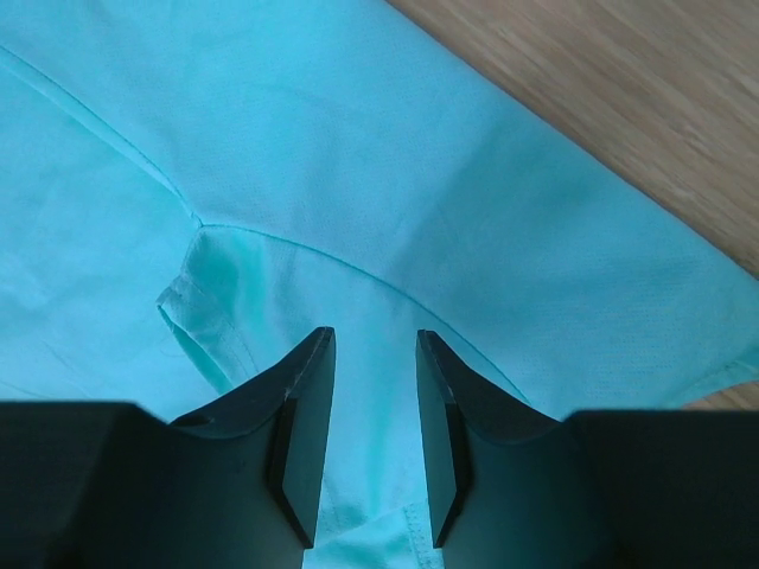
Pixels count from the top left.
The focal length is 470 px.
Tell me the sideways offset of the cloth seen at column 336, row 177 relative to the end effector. Roughly 1.7 cm left for the cloth seen at column 336, row 177.
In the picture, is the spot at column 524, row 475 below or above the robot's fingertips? The spot at column 524, row 475 appears below the robot's fingertips in the picture.
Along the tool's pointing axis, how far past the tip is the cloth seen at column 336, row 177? The cloth seen at column 336, row 177 is 8.2 cm ahead.
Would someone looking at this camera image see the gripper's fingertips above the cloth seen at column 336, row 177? No.
